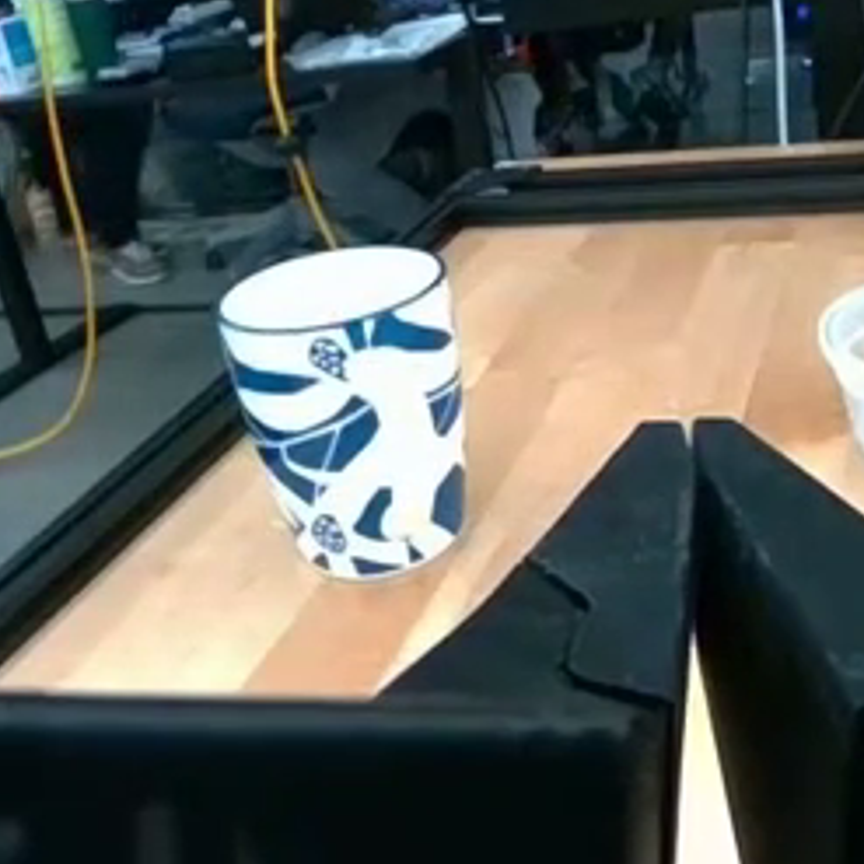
The estimated width of the blue-and-white patterned cup is 0.077 metres.
The maximum extent of the blue-and-white patterned cup is roughly 0.125 metres.
The blue-and-white patterned cup sits 0.383 metres from the camera.
